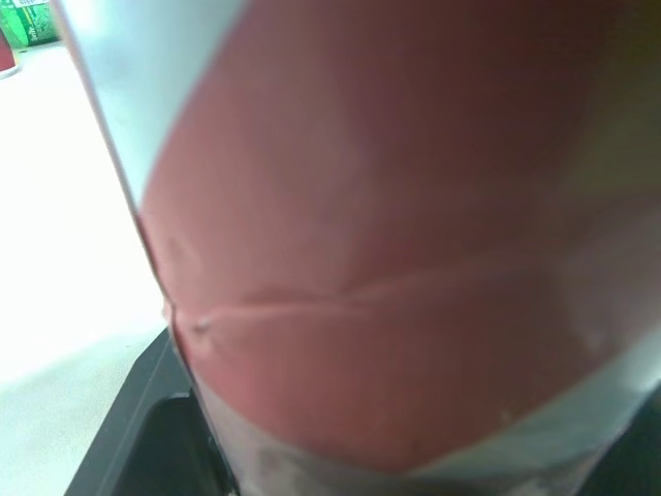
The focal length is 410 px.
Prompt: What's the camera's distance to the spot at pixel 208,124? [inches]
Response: About 2.1 in from the camera.

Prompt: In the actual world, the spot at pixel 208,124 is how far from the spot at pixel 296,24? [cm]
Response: About 1.7 cm.

